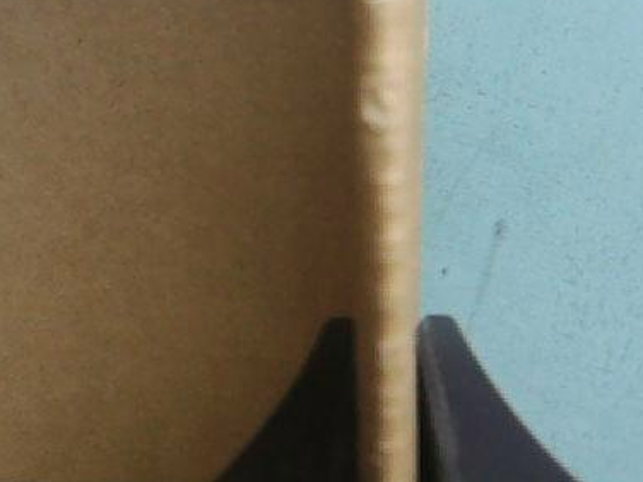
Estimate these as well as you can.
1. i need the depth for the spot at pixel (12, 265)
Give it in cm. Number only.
18
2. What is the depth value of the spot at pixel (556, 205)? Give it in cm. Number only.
44
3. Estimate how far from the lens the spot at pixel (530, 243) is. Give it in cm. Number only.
43
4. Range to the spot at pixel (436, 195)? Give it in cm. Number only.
44
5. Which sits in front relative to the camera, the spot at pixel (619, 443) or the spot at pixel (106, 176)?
spot at pixel (106, 176)
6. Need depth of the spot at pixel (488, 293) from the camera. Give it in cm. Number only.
43
